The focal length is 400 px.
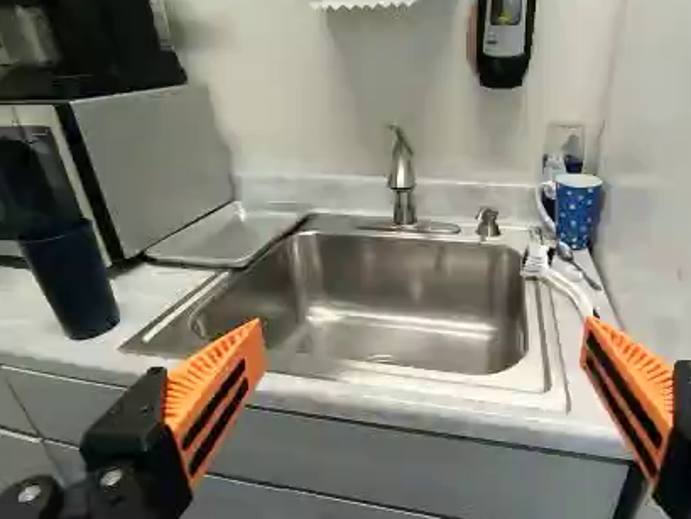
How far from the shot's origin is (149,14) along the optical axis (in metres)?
0.877

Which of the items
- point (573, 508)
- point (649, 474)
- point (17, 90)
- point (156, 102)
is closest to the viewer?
point (649, 474)

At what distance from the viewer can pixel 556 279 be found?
637 mm

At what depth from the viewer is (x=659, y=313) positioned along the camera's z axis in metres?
0.417

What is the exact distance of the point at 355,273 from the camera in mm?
979

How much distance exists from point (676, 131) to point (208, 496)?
844 millimetres

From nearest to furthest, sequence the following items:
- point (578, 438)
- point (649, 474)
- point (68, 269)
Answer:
1. point (649, 474)
2. point (578, 438)
3. point (68, 269)

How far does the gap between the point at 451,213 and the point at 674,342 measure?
63.4 cm

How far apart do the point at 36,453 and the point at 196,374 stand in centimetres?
88.6

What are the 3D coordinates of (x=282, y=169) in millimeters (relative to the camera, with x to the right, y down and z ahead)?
(-161, -240, 1115)

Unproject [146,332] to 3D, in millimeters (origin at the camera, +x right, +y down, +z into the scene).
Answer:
(-297, 109, 686)

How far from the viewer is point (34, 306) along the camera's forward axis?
0.797 meters

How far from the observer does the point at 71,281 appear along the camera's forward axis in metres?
0.645

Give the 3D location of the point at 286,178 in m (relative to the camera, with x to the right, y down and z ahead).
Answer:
(-0.150, -0.214, 1.095)

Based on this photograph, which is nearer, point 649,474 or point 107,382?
point 649,474

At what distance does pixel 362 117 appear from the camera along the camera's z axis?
973 mm

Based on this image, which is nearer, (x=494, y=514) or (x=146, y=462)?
(x=146, y=462)

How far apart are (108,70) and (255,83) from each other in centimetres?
31.0

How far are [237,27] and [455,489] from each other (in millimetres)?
1034

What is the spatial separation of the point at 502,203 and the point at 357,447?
64.0 cm

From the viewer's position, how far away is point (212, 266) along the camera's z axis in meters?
0.861

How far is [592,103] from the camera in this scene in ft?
2.441

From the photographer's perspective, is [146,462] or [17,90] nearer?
[146,462]
